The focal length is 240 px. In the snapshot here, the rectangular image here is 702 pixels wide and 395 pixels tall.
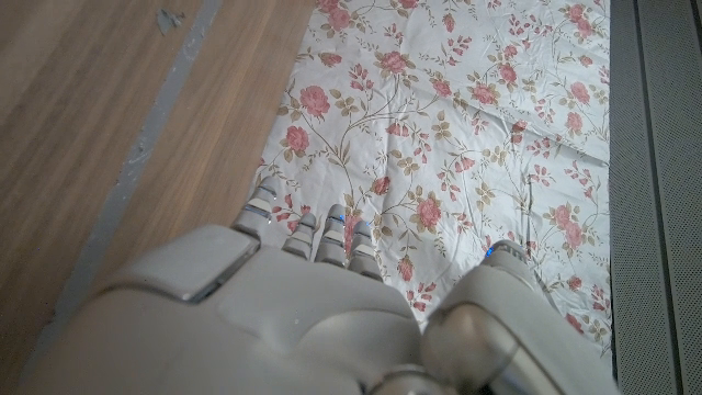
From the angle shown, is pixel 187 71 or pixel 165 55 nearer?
pixel 165 55

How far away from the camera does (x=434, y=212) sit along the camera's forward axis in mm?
531

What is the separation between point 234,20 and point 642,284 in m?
1.623

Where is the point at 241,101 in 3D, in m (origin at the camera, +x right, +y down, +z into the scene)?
(-0.149, -0.126, 0.319)

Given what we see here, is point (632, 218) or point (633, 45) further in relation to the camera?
point (633, 45)

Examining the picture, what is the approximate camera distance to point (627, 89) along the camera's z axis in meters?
1.237

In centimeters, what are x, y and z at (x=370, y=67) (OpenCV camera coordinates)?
(3.3, -29.0, 55.4)

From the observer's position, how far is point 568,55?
2.256ft

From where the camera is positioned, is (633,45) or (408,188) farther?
(633,45)

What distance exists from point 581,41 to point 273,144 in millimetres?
906

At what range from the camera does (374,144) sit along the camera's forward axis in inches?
20.99

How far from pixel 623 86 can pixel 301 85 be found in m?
1.696

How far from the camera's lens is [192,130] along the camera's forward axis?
0.756ft

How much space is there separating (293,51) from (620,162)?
5.107 ft

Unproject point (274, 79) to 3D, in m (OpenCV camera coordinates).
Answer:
(-0.139, -0.200, 0.419)

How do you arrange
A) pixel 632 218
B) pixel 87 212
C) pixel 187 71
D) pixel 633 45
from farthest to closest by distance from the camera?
pixel 633 45, pixel 632 218, pixel 187 71, pixel 87 212

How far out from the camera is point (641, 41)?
122.6 cm

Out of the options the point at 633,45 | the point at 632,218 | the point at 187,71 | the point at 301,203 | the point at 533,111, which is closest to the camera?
the point at 187,71

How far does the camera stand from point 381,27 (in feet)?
1.910

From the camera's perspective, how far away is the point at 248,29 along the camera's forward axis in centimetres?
28.6

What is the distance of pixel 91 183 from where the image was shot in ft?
0.483

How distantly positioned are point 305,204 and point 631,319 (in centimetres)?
145.8

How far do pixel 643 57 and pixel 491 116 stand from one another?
4.359 feet
